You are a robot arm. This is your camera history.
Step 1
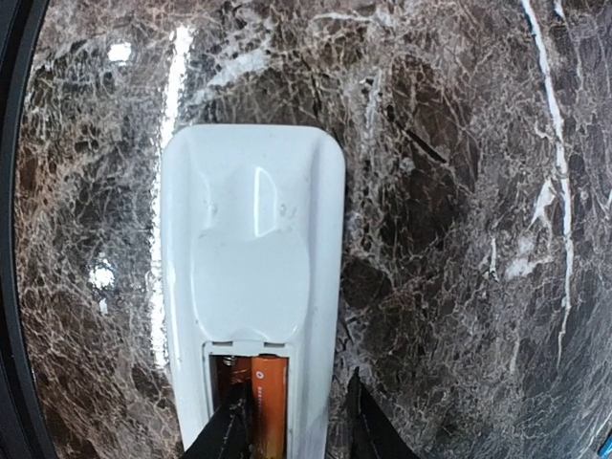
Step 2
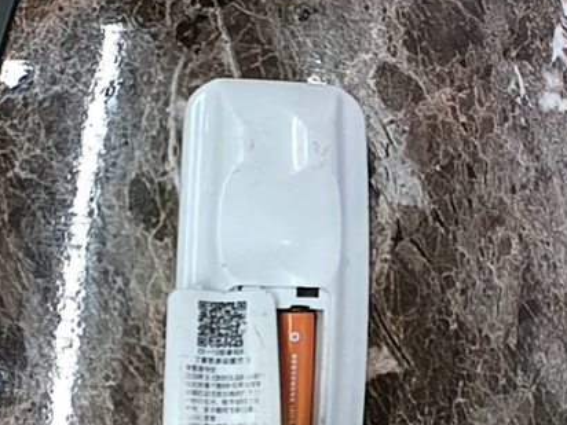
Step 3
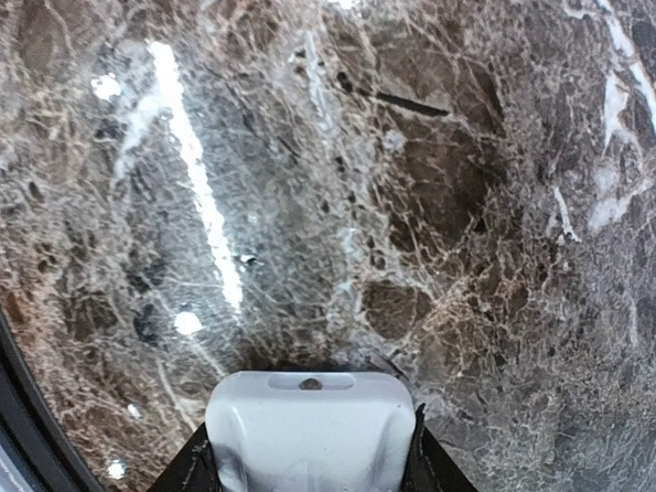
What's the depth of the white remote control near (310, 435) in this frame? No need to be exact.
7 cm.
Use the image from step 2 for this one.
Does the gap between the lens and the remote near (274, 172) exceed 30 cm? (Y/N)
N.
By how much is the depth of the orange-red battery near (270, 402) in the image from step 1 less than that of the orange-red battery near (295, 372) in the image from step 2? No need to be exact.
2 cm.
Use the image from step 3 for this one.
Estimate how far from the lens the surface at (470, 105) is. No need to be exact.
8 cm.
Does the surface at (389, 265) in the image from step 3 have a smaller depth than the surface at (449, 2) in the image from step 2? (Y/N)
Y.
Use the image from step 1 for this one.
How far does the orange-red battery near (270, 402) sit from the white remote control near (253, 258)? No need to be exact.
4 cm.
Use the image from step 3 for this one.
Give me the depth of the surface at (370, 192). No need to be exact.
9 cm.
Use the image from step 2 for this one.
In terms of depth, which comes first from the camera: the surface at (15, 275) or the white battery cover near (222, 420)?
The white battery cover near (222, 420).
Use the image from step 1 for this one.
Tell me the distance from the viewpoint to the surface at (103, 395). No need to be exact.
10 cm.
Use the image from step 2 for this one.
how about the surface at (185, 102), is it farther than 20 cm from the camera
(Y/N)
N.
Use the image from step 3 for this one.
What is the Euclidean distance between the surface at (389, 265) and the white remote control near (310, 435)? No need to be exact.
4 cm.
